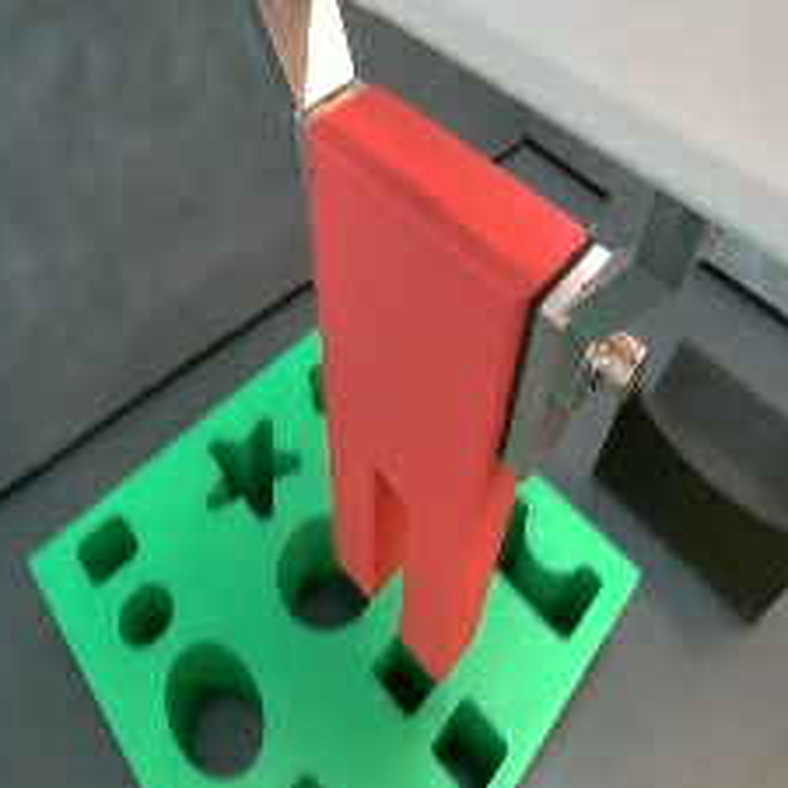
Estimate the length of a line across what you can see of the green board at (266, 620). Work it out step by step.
Physical span ~ 24.1 cm
Edge pixels: (92, 510), (515, 779)
Apparent span = sqrt((515 - 92)**2 + (779 - 510)**2) = 501 px
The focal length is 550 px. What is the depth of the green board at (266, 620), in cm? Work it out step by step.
Distance from the camera = focal length * physical span / apparent span = 550 * 24.1 / 501 = 26.5 cm
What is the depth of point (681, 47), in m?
0.062
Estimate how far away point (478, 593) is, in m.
0.193
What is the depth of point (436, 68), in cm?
51.3
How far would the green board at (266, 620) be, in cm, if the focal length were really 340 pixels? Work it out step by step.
Distance from the camera = focal length * physical span / apparent span = 340 * 24.1 / 501 = 16.4 cm
